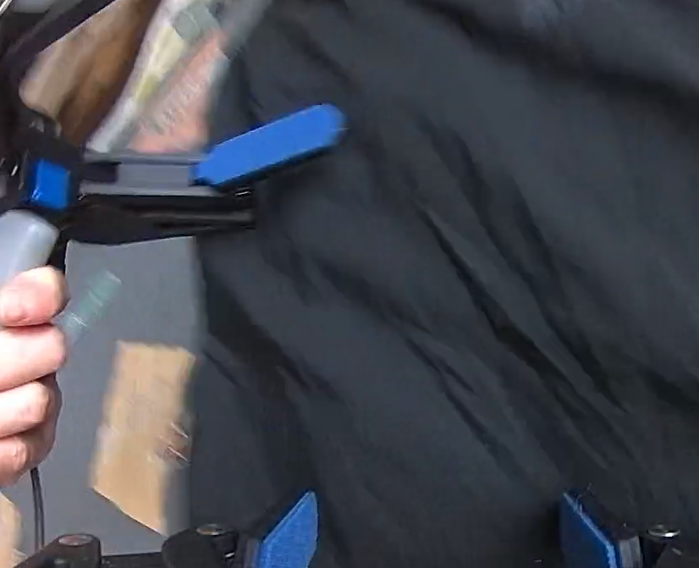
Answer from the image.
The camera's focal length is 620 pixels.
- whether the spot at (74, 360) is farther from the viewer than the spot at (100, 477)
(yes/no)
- Yes
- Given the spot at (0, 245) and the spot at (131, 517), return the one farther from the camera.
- The spot at (131, 517)
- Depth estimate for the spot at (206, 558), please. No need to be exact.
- Around 87 mm
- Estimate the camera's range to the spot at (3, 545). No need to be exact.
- Around 814 mm
